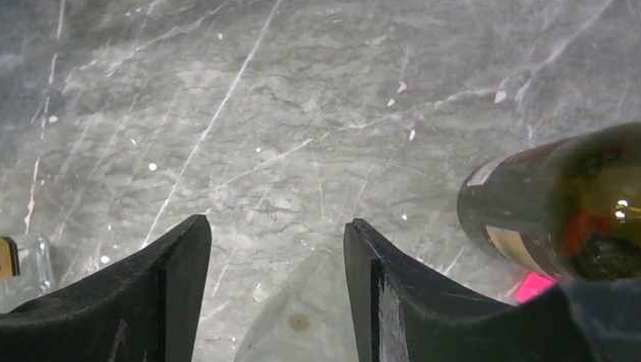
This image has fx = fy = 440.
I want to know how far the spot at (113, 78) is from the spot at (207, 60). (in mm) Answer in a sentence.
The actual distance between the spot at (113, 78) and the spot at (207, 60) is close to 91 millimetres.
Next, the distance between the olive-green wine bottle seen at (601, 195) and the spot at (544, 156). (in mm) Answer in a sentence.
The 3D distance between the olive-green wine bottle seen at (601, 195) and the spot at (544, 156) comes to 50 millimetres.
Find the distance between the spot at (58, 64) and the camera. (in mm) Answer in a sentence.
The picture puts the spot at (58, 64) at a depth of 398 millimetres.
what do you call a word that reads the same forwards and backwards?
It's called a palindrome.
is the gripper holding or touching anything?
There's a pale translucent object between the fingers, but it's not clear if they're touching it.
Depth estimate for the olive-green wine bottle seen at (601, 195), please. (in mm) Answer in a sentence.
The olive-green wine bottle seen at (601, 195) lies at roughly 165 millimetres from the camera.
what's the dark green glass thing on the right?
It looks like a wine bottle.
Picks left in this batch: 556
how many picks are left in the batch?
556 picks
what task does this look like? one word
Grasping
